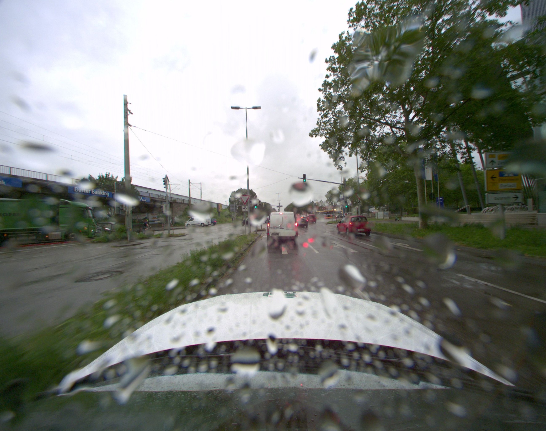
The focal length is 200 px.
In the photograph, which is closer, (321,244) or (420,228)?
(321,244)

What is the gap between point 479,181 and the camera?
30.0 feet

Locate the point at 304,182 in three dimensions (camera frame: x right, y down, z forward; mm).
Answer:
(3079, -3525, 22645)

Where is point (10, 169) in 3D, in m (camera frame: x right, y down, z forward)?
(-26.90, -4.50, 20.63)

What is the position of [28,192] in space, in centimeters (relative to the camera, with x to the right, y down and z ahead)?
(-2768, -241, 2274)

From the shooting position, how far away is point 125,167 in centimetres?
1826

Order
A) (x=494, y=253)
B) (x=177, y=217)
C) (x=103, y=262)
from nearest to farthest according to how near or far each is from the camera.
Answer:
1. (x=494, y=253)
2. (x=103, y=262)
3. (x=177, y=217)

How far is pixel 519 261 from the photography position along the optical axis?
20.7 feet

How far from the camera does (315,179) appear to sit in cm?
2360

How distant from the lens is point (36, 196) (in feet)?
86.7

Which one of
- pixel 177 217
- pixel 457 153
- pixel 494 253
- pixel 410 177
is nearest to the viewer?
pixel 494 253

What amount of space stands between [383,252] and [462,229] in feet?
23.5

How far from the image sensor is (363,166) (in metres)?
19.1

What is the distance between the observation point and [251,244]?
10640 mm

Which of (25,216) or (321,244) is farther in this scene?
(25,216)

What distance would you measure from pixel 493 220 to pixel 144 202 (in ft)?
173

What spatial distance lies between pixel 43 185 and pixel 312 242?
32.1 meters

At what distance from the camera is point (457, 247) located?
8.71 metres

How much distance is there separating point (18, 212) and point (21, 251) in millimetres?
3195

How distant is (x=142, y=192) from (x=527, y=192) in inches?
3765

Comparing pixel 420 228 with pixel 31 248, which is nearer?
pixel 420 228

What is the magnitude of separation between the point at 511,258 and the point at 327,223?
87.9 feet

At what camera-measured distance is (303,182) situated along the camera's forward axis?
22.6m
